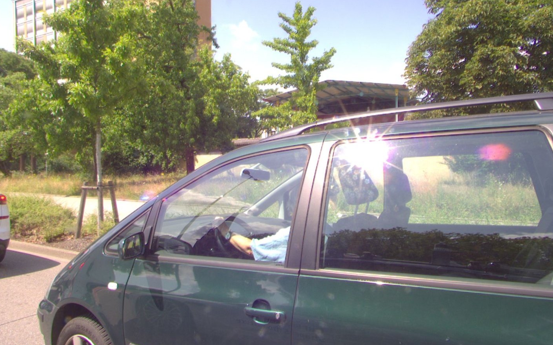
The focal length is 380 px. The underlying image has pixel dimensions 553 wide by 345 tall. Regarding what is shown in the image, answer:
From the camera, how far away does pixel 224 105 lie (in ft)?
74.1

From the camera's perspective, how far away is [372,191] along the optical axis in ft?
5.20

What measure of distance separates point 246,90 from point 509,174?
1651cm

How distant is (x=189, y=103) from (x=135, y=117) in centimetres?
355

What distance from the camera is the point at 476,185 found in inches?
54.4

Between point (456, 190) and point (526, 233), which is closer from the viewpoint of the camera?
point (456, 190)

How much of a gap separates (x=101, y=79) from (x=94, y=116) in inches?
51.1

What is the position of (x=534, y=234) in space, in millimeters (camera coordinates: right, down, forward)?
(1647, 382, 2508)

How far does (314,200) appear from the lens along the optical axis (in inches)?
83.2

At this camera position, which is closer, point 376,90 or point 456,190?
point 456,190

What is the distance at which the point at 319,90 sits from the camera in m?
16.4

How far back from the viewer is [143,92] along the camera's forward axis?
8.48m

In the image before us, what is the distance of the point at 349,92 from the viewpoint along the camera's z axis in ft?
162

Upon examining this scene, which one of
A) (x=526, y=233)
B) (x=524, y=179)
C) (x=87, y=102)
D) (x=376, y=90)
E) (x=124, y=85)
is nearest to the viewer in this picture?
(x=524, y=179)

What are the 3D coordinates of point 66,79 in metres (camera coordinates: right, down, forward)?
(-4.04, -1.72, 7.24)

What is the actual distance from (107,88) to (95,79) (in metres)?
0.80

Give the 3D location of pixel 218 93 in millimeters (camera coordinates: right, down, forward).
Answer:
(-2646, -3406, 17219)

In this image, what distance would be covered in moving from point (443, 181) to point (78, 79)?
25.4 feet

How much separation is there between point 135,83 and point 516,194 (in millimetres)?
7852

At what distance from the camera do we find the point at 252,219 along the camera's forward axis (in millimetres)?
3431

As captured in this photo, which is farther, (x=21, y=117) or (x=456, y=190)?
(x=21, y=117)

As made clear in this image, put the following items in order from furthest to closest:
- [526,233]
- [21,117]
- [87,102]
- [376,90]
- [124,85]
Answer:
[376,90] > [21,117] > [124,85] > [87,102] > [526,233]

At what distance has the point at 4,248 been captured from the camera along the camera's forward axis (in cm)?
598
